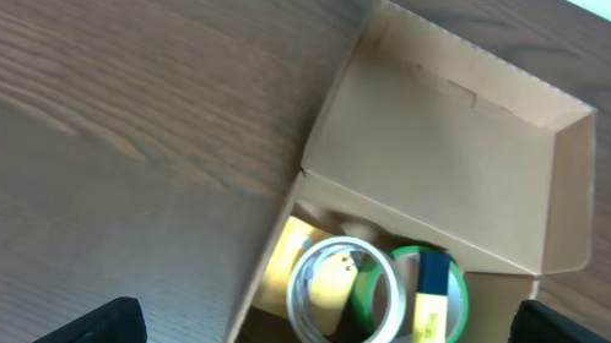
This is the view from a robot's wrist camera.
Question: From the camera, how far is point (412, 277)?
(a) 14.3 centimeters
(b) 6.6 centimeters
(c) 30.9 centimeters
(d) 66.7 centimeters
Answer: c

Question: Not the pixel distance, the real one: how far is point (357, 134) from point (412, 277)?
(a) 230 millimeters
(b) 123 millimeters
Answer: b

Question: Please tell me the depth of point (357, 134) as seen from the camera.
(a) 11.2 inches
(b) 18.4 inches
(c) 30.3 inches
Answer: a

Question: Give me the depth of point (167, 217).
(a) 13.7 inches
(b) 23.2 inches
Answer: a

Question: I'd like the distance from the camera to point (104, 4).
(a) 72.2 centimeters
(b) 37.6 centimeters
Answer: b

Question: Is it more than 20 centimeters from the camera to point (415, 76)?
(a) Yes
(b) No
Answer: a

